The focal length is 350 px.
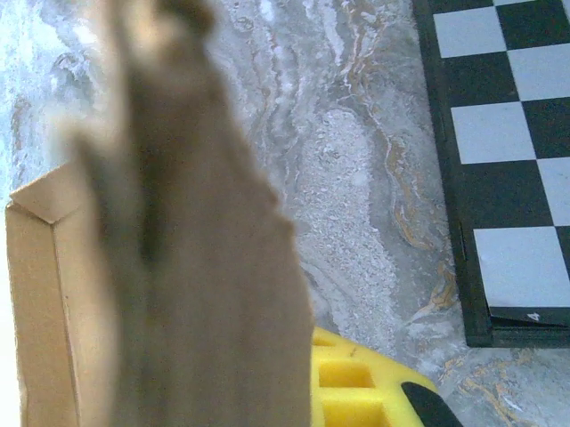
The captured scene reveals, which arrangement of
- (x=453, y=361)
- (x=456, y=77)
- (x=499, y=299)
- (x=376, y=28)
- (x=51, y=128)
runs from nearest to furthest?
1. (x=499, y=299)
2. (x=453, y=361)
3. (x=456, y=77)
4. (x=376, y=28)
5. (x=51, y=128)

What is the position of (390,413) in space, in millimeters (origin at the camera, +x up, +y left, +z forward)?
(-32, -17, 56)

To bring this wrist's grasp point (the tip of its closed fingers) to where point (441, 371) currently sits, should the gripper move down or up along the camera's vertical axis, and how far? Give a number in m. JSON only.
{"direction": "down", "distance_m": 0.056}

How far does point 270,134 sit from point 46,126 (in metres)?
0.220

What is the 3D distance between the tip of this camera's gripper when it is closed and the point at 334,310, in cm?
13.6

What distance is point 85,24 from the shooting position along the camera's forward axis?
1.213ft

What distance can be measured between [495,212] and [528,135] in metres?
0.053

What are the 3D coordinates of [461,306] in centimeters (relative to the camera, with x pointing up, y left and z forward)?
(-5.6, -10.5, 20.7)

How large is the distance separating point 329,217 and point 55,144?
0.261 metres

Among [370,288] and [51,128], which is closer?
[370,288]

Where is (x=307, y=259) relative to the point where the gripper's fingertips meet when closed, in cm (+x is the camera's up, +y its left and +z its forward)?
(0.4, -1.4, 14.6)

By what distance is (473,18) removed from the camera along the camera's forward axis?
235mm

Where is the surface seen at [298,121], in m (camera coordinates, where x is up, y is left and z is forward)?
(0.074, -0.010, 0.279)

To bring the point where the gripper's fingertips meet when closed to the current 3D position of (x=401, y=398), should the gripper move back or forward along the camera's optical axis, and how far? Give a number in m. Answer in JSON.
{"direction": "back", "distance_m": 0.035}

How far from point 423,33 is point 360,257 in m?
0.184

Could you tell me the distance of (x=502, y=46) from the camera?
0.223 meters

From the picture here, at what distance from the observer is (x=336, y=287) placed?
22.8 centimetres

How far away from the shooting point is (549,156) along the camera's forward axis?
193 mm

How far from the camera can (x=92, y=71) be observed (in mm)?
342

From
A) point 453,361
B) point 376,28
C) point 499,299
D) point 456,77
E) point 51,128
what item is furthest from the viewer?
point 51,128

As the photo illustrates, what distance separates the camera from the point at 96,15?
0.372m

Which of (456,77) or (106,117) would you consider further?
(106,117)

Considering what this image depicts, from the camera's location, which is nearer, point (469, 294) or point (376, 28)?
point (469, 294)

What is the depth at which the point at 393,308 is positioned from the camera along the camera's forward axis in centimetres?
21.7

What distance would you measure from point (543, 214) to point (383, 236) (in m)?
0.089

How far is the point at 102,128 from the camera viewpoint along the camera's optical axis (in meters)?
0.313

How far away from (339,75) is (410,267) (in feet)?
0.547
